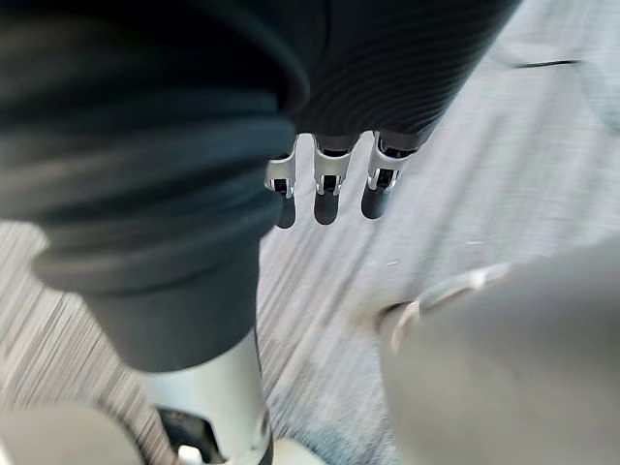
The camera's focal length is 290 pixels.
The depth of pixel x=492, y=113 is 0.568 m.
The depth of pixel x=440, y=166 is 0.582 m.
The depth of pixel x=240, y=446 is 0.074 m.
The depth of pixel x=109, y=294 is 0.053 m.
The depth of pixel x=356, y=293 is 0.584 m.
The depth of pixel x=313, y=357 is 0.588 m.
